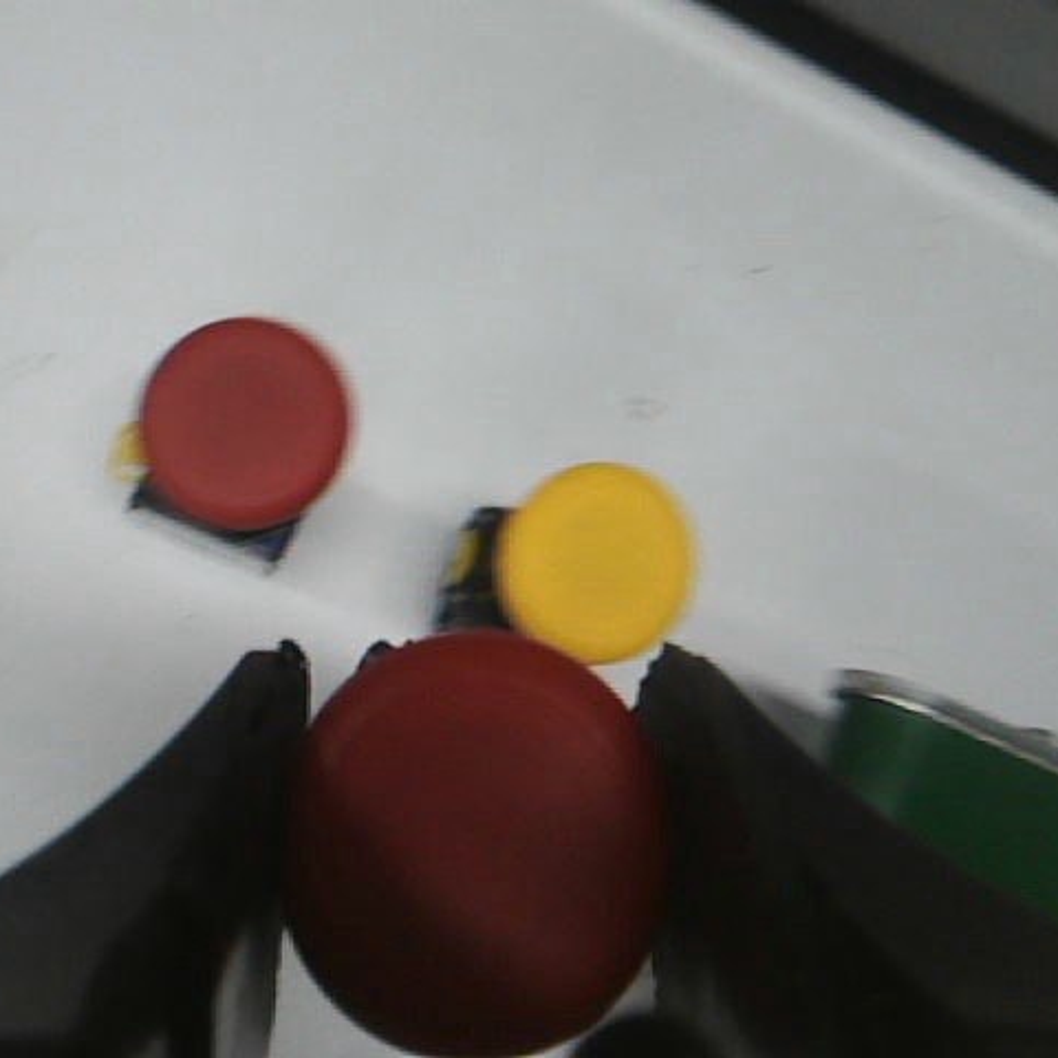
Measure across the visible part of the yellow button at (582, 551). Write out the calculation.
Real size ≈ 3.6 cm
Opposite edges: (510, 517), (685, 601)
Size in the image = sqrt((685 - 510)^2 + (601 - 517)^2) = 194 px
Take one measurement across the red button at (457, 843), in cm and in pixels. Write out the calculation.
Real size ≈ 3.5 cm
Opposite edges: (289, 843), (664, 843)
Size in the image = 664 - 289 = 375 px
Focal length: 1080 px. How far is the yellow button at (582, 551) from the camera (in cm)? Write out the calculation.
Distance from the camera = focal length * real size / size in the image = 1080 * 3.6 / 194 = 20.0 cm
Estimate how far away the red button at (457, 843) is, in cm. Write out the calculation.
Distance from the camera = focal length * real size / size in the image = 1080 * 3.5 / 375 = 10.1 cm
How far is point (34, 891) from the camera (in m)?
0.068
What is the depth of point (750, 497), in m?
0.294
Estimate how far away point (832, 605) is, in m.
0.293
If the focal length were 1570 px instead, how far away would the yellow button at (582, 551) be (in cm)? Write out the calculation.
Distance from the camera = focal length * real size / size in the image = 1570 * 3.6 / 194 = 29.1 cm
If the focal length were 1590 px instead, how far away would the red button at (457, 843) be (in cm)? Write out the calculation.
Distance from the camera = focal length * real size / size in the image = 1590 * 3.5 / 375 = 14.8 cm
